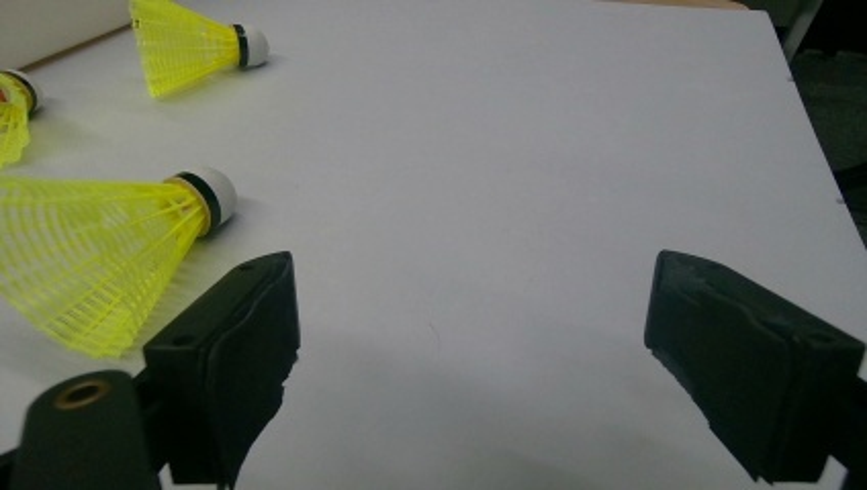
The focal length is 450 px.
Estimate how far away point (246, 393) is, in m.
0.07
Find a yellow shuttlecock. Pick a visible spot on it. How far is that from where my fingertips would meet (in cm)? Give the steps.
Where the fingertips would meet: at (467, 270), depth ~ 11.2 cm
Yellow shuttlecock: at (109, 217), depth ~ 15.5 cm
Ahead = object depth - fingertip depth = 15.5 - 11.2 = 4.3 cm
Right of the fingertips ~ -12.2 cm
Down from the fingertips ~ -1.6 cm
Distance = sqrt(ahead**2 + right**2 + down**2) = sqrt(4.3**2 + (-12.2)**2 + (-1.6)**2) = 13.0 cm
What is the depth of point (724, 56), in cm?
30.3
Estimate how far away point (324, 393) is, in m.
0.14
